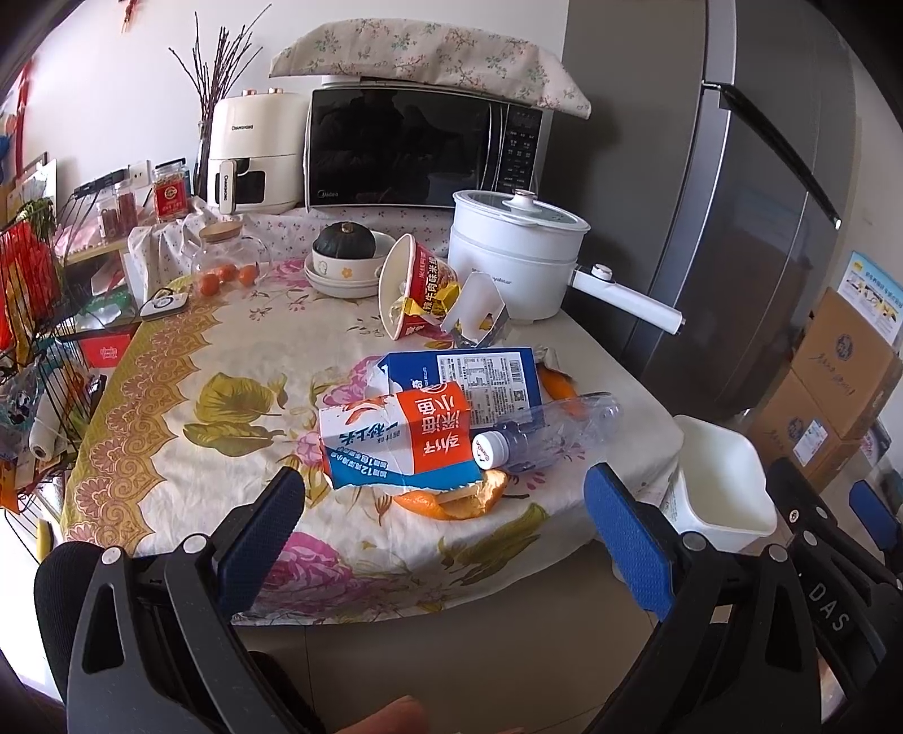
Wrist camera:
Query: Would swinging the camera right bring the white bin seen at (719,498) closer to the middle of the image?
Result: yes
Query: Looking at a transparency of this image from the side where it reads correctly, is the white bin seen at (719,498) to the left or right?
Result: right
